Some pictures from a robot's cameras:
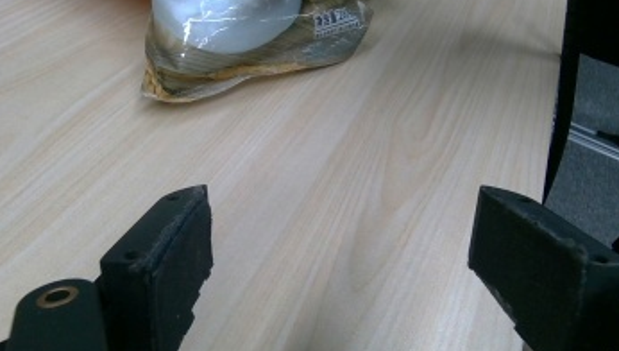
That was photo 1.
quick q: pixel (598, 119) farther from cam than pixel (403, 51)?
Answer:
Yes.
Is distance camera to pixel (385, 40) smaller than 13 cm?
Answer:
No.
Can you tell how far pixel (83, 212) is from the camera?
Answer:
15.9 cm.
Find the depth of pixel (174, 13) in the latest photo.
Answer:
18.9 cm.
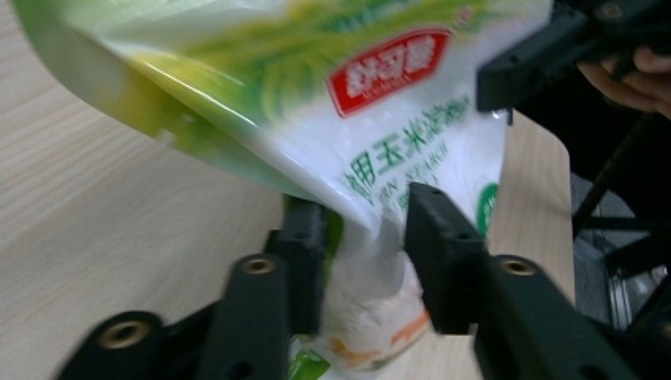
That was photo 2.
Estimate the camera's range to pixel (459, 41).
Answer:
11.4 cm.
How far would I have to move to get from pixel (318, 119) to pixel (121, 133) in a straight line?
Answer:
16.0 cm.
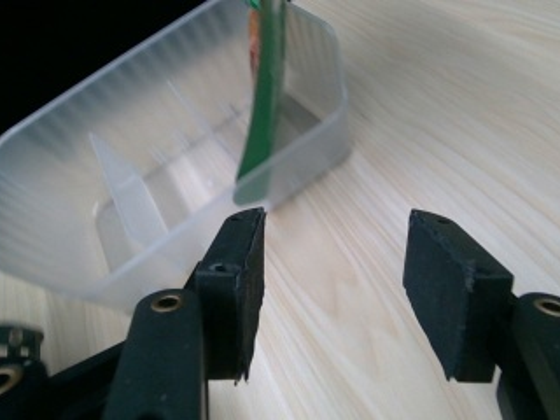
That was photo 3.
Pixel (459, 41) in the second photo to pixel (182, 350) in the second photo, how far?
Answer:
11.7 cm.
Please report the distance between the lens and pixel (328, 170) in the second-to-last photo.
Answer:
8.9 cm.
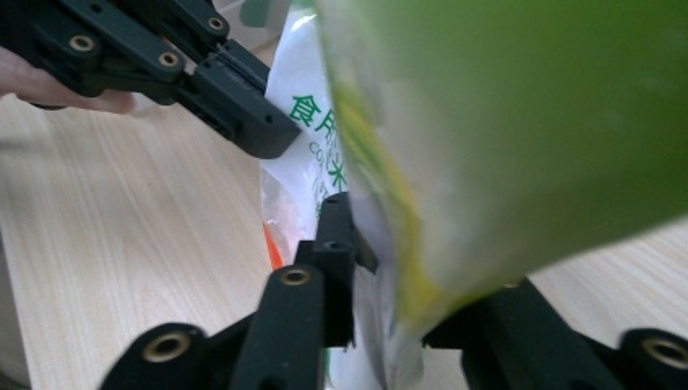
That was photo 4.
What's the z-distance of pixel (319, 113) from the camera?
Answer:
12.1 cm.
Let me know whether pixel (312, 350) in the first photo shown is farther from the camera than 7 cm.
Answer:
Yes.
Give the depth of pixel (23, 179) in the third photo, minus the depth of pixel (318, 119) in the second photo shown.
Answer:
20.6 cm.
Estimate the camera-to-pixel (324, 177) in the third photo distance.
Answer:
28.8 cm.
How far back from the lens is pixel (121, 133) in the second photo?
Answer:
19.4 cm.
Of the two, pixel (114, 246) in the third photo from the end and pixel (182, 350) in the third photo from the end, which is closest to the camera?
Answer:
Pixel (182, 350) in the third photo from the end.
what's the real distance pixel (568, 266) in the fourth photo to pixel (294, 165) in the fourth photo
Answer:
16.3 cm.
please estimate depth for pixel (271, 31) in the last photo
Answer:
30.9 cm.
